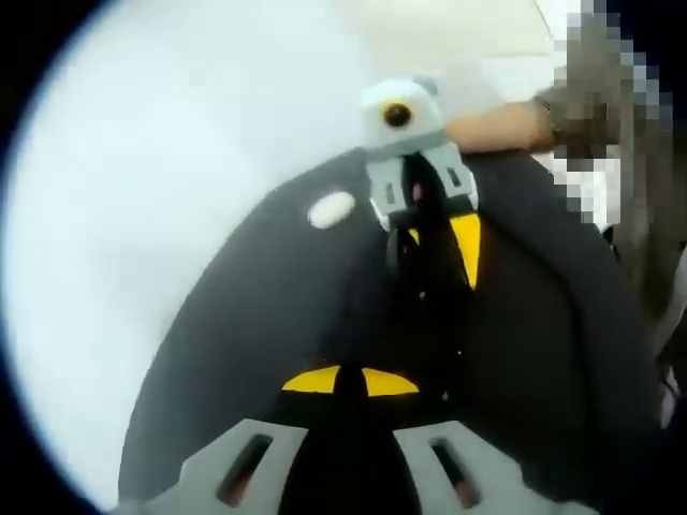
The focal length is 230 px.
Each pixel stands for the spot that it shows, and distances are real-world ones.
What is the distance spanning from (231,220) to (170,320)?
1.121 feet

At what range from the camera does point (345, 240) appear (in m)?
0.254

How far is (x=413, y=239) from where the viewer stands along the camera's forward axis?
143mm

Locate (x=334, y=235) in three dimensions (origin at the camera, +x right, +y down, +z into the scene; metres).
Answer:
(-0.019, -0.036, 0.274)

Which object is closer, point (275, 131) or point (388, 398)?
point (388, 398)

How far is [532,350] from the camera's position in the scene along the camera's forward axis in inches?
3.43

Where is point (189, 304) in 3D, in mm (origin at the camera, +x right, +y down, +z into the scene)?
(-350, 85, 399)

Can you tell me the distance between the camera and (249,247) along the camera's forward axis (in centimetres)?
41.3

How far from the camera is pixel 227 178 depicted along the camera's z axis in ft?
1.944

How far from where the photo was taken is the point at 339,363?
0.146 meters

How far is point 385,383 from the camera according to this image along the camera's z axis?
0.089 m

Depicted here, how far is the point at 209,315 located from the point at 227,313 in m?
0.058

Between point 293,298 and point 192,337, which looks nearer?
point 293,298

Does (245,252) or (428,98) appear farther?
(245,252)

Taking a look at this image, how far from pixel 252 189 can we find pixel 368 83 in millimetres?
496

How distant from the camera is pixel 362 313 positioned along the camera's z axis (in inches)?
6.63

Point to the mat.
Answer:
[247,322]

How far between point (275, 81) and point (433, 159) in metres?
0.588
